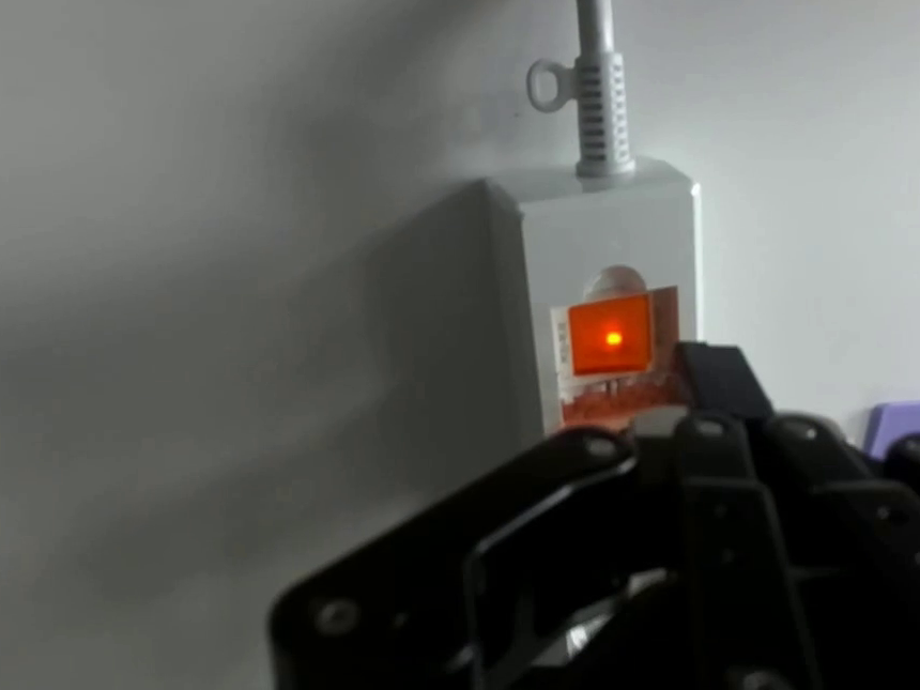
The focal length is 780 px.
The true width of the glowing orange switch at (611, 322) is 0.9 inches.
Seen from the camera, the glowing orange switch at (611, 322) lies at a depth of 8.0 inches.
